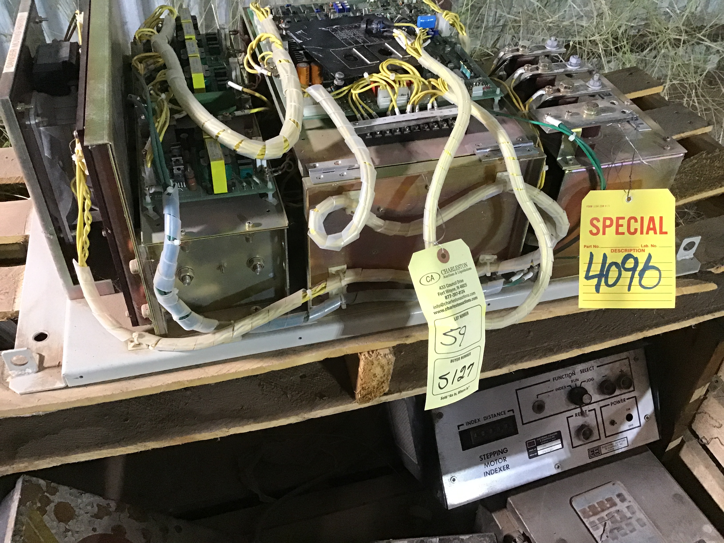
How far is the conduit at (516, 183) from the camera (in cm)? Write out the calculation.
Edge pixels: (419, 57), (526, 315)
True size ≈ 29.2 cm
Size in pixels = √((526 - 419)² + (315 - 57)²) = 279 px
Focal length ≈ 650 px
Depth = focal length × true size / size in pixels = 650 × 29.2 / 279 = 68.0 cm
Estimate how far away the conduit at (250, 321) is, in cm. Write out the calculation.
Edge pixels: (78, 272), (409, 279)
True size ≈ 33.2 cm
Size in pixels = √((409 - 78)² + (279 - 272)²) = 331 px
Depth = focal length × true size / size in pixels = 650 × 33.2 / 331 = 65.2 cm
